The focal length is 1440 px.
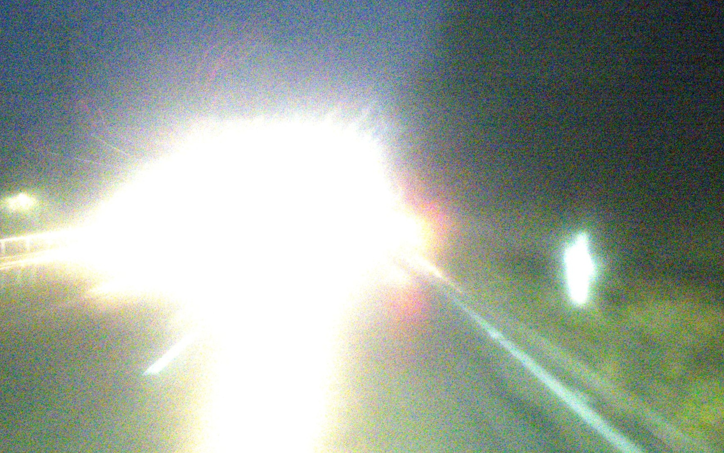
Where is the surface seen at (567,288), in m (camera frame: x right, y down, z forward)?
(2.37, 0.71, 16.58)

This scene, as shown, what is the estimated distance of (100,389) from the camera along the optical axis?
449 inches

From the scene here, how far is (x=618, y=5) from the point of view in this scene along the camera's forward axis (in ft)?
108

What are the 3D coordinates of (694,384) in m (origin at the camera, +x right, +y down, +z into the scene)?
(2.34, 1.11, 10.16)

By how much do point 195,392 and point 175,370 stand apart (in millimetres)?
2274

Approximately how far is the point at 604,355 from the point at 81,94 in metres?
31.9

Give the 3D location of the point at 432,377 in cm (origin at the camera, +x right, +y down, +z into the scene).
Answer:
(59, 126, 1210)

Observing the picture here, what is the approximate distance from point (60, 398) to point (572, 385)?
162 inches

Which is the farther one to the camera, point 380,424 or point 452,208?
point 452,208

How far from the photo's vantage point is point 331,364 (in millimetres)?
13327

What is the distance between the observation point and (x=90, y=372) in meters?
12.9

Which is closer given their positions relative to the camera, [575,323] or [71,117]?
[575,323]

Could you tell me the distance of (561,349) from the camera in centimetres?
1444

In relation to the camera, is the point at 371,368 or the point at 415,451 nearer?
the point at 415,451

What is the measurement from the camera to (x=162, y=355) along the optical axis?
1368 centimetres

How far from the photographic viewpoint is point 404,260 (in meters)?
29.7

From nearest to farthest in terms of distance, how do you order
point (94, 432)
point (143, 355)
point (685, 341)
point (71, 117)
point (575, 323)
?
point (94, 432) → point (685, 341) → point (143, 355) → point (575, 323) → point (71, 117)

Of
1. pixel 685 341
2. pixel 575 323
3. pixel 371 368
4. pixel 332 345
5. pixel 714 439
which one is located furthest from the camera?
pixel 575 323

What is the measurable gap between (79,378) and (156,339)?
10.6ft

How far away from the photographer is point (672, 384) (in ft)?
33.7

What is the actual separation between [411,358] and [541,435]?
4072mm

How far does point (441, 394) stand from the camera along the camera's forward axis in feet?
36.9

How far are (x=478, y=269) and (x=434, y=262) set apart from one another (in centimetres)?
437
